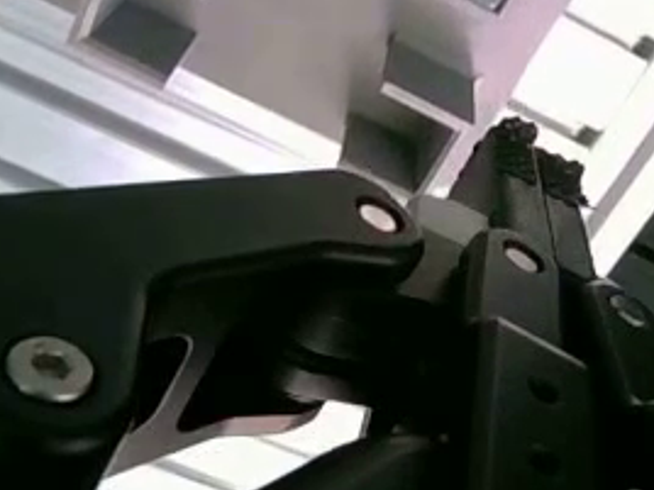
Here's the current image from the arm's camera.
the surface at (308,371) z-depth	0.11 metres.
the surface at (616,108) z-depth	0.35 metres.
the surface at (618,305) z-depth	0.12 metres.
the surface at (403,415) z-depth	0.11 metres.
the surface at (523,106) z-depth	0.36 metres.
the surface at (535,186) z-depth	0.15 metres.
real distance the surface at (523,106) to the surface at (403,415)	0.27 metres.
